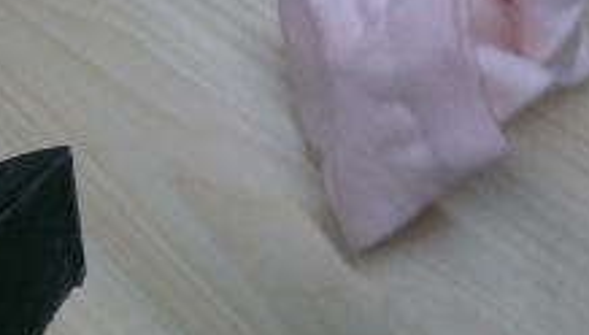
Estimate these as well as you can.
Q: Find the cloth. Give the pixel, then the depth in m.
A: (x=444, y=76), 0.151 m
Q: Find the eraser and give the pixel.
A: Not in view.
